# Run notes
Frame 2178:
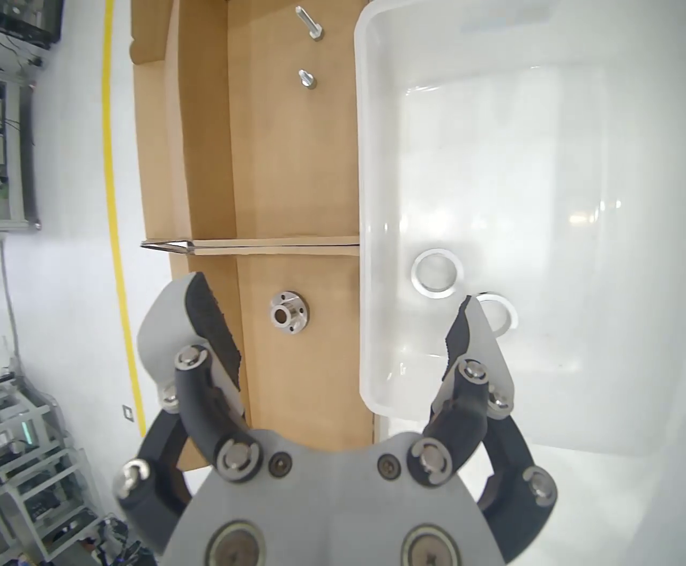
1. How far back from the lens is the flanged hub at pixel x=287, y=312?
Seen from the camera, the flanged hub at pixel x=287, y=312 lies at a depth of 30.8 cm.
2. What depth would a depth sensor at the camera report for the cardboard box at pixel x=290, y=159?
Seen from the camera, the cardboard box at pixel x=290, y=159 lies at a depth of 30.0 cm.
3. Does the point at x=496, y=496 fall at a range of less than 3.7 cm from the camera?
no
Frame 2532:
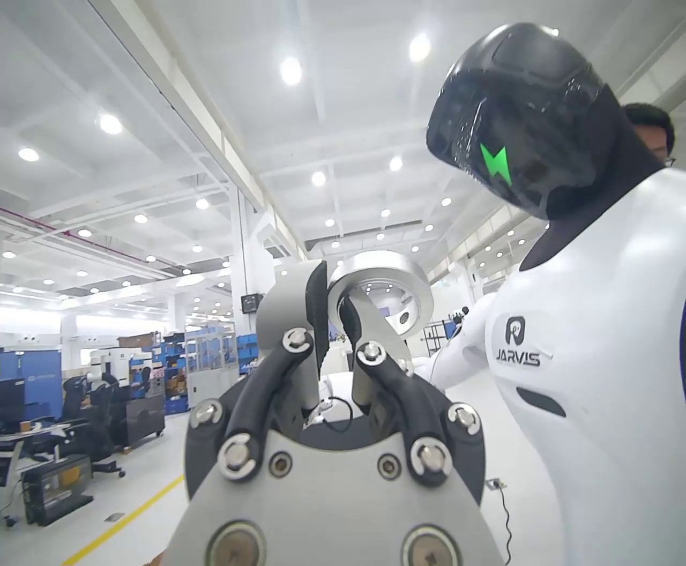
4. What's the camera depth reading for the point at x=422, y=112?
The range from the camera to the point at x=422, y=112 is 529.1 cm.
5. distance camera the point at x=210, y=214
The distance from the camera to the point at x=210, y=214 is 653.3 cm.
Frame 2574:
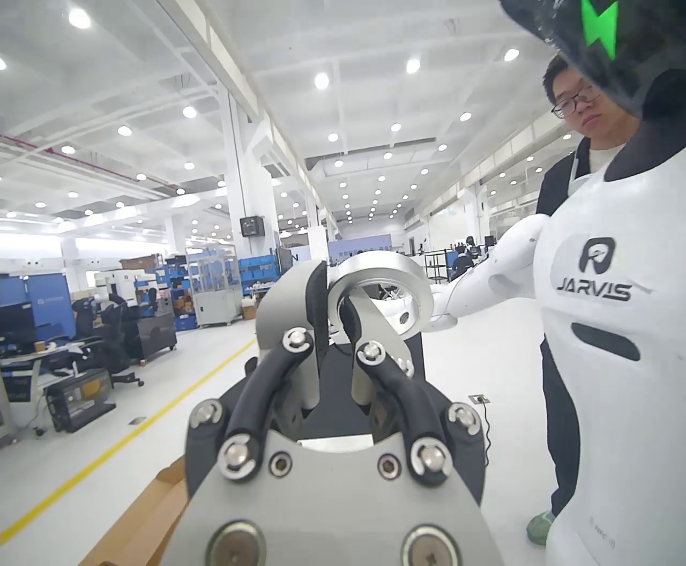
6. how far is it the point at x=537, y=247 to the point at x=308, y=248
The direct distance between the point at x=537, y=247 and the point at x=308, y=248 works out to 778.1 cm.
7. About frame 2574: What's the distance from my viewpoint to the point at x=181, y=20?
The z-distance from the camera to the point at x=181, y=20 is 325.3 cm.
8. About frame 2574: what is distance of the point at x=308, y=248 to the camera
The distance from the camera to the point at x=308, y=248 comes out to 793.7 cm.
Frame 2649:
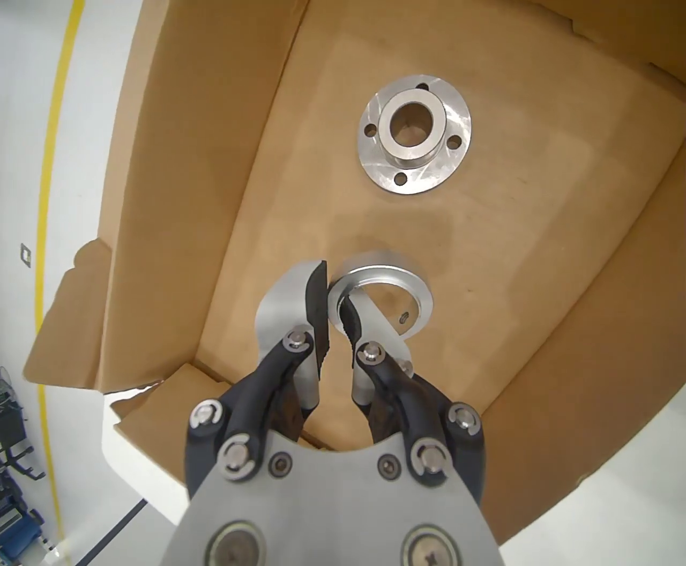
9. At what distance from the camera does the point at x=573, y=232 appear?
The camera depth at the point at x=573, y=232 is 11.8 cm.
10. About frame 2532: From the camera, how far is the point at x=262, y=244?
The camera depth at the point at x=262, y=244 is 645.1 cm.
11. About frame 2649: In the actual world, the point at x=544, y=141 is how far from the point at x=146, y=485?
The actual distance between the point at x=544, y=141 and the point at x=146, y=485 is close to 49.1 cm.
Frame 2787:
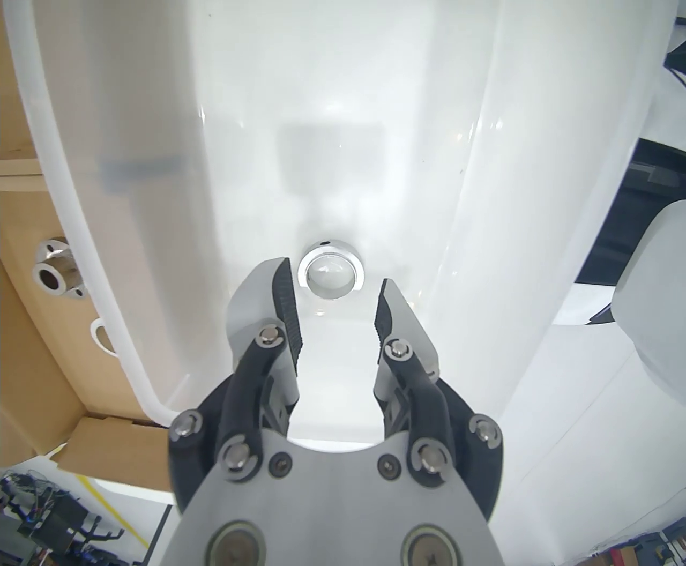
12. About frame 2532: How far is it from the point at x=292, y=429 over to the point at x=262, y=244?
The actual distance between the point at x=292, y=429 and the point at x=262, y=244 is close to 670.8 cm.
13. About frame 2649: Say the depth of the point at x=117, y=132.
Seen from the camera, the point at x=117, y=132 lies at a depth of 28.7 cm.
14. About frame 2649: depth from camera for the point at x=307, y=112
The point at x=307, y=112 sits 14.4 cm from the camera.
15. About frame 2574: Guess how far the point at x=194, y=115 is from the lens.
The point at x=194, y=115 appears at a camera distance of 522.9 cm.
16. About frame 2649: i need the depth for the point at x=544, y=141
Measured from the camera, the point at x=544, y=141 is 11.4 cm away.
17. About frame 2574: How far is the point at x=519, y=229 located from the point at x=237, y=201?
The 3D distance between the point at x=519, y=229 and the point at x=237, y=201 comes to 589.9 cm.
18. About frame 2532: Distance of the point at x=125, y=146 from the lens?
The point at x=125, y=146 sits 501.5 cm from the camera.
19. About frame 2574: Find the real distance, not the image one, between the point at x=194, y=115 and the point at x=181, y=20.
The distance from the point at x=194, y=115 to the point at x=181, y=20 is 214.1 cm.
